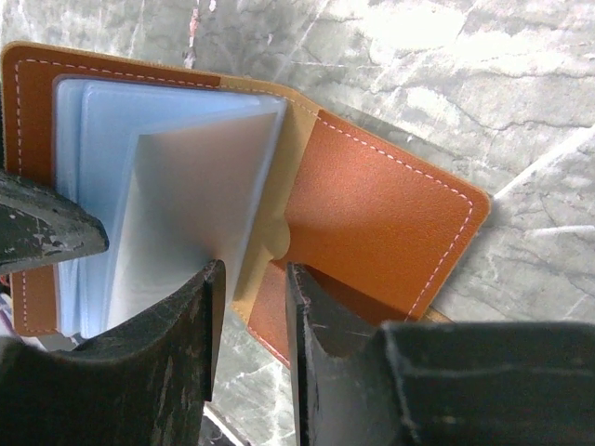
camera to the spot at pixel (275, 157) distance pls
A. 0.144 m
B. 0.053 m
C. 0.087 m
A

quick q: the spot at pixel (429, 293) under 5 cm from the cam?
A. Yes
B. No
B

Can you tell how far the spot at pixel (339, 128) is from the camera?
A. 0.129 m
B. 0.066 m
A

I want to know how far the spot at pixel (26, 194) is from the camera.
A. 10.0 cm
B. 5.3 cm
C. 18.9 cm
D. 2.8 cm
A

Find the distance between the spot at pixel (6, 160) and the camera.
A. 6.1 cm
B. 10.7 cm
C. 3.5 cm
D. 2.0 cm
B

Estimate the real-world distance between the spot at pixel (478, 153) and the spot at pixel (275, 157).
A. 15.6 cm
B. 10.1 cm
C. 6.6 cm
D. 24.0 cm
C

